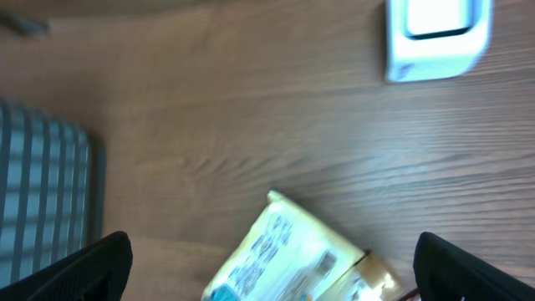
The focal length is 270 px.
Input: L/R offset to the packet located at (292, 256) from the tips in mm? Digits only. Positive means right.
Output: 30
Input: How far in front of the tool tip does the packet located at (292, 256) sit along the gripper's pointing direction, ignoring sideways offset in mm? Digits only.
Output: 164
